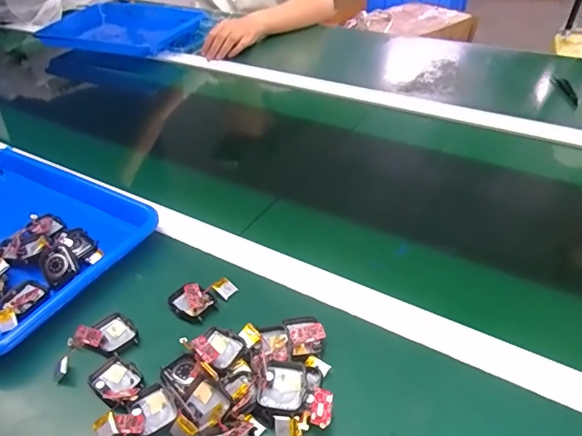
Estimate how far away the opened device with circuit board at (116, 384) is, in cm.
42.7
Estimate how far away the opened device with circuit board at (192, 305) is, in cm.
48.6
